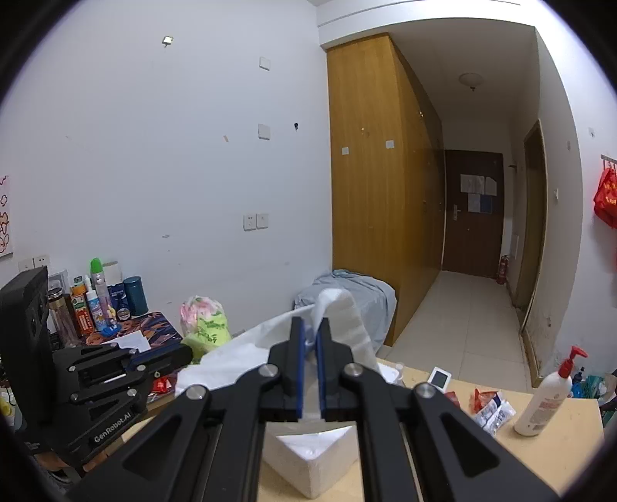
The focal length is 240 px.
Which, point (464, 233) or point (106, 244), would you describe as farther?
point (464, 233)

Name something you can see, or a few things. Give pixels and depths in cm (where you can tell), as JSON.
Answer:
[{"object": "white cloth", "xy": [247, 351], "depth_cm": 13.7}, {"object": "bag", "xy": [204, 321], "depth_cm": 18.3}, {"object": "white pump bottle", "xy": [548, 398]}]

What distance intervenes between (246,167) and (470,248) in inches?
142.32

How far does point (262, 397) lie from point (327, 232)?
1.78m

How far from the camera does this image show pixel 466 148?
2857 millimetres

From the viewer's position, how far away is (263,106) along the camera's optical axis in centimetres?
115.5

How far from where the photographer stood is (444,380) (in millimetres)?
412

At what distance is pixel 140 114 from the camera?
0.66 metres

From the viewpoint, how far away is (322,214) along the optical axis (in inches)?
68.47

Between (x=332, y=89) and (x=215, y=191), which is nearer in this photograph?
(x=215, y=191)

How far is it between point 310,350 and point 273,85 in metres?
1.58

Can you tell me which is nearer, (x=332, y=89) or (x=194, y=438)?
(x=194, y=438)

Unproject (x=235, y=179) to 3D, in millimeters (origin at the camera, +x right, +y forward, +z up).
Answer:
(-379, 1126, 428)

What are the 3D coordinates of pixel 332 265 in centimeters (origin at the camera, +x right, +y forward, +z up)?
(19.4, 194.6, -2.1)

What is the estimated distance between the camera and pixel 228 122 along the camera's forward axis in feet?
3.34

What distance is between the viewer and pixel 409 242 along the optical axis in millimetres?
1662

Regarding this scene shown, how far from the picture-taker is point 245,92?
1.04m

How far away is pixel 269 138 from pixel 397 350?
176.1 centimetres
